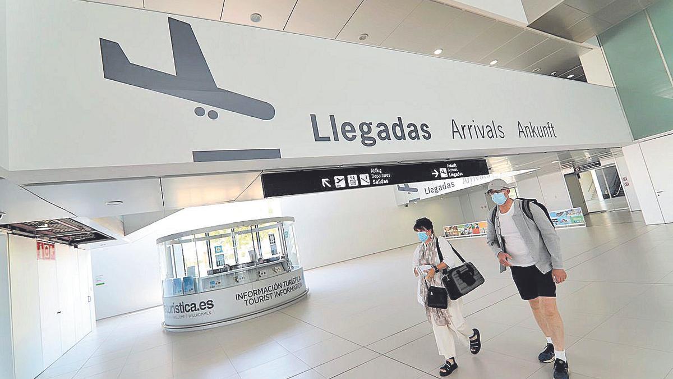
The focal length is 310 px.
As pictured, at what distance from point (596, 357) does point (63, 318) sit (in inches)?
403

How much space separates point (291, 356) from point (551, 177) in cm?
1580

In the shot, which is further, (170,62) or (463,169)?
(463,169)

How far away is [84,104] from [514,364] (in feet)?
14.9

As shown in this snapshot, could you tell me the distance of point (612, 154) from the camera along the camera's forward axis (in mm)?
11172

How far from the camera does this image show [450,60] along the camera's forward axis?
4.91m

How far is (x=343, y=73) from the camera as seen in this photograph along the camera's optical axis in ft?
12.9

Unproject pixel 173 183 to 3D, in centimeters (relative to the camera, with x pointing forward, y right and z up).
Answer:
(337, -178, 7)

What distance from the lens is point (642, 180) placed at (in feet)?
29.5

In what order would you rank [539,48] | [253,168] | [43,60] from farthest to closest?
[539,48]
[253,168]
[43,60]

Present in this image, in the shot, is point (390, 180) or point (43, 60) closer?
point (43, 60)

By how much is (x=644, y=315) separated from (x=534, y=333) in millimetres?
1213

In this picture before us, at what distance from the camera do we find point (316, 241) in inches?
688

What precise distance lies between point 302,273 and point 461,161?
617 centimetres

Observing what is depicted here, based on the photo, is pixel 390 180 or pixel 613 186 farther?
pixel 613 186

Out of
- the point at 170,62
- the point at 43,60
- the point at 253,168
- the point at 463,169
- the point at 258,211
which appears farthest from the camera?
the point at 258,211

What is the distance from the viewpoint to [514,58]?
8.23 m

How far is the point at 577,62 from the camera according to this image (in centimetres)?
934

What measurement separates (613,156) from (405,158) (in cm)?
1234

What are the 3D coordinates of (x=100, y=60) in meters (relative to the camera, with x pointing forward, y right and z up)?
(2.67, -2.04, 1.11)

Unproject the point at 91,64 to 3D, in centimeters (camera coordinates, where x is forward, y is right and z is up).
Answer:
(263, -208, 106)

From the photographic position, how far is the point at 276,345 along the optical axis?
5.12 m

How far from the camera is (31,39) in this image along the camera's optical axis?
96.8 inches
